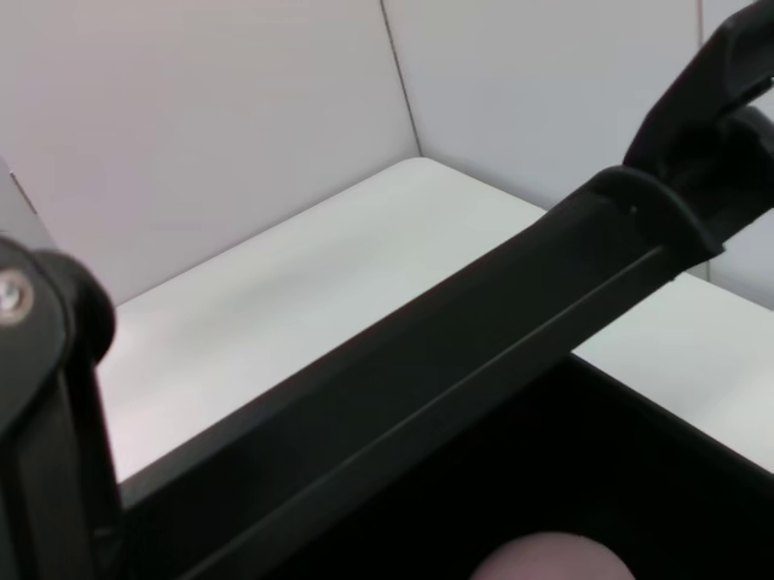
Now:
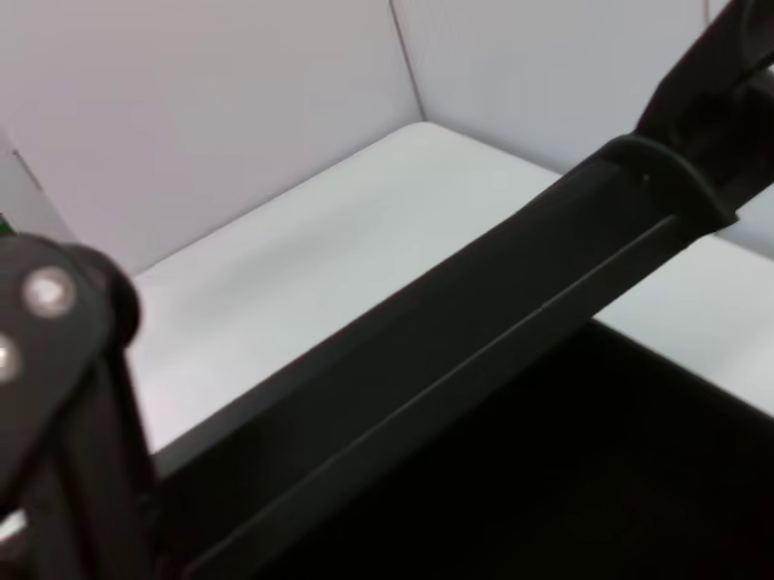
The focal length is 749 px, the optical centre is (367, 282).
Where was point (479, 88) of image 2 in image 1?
[475, 125]
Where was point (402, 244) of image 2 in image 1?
[394, 276]
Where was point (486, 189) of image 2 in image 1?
[480, 224]
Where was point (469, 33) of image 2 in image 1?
[467, 71]
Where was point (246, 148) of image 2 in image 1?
[242, 176]
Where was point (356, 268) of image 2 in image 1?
[347, 299]
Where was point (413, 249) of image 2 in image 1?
[405, 282]
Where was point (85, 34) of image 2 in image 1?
[86, 59]
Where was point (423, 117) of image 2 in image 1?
[420, 153]
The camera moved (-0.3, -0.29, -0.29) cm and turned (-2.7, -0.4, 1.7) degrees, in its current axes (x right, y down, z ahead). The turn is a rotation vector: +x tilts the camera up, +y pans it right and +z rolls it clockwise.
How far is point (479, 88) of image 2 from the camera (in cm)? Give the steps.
Match in image 1: (475, 125)
Lens distortion: small
Without the rotation = (475, 125) rotated by (2.7, 0.4, -1.7) degrees = (476, 84)
Disparity in y = 84 - 88 = -4 px, too small to triangulate
Depth ≈ 77.4 cm
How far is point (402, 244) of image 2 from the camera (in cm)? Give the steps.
Match in image 1: (394, 276)
Lens distortion: small
Without the rotation = (394, 276) rotated by (2.7, 0.4, -1.7) degrees = (399, 240)
Disparity in y = 240 - 244 = -4 px, too small to triangulate
Depth ≈ 69.1 cm
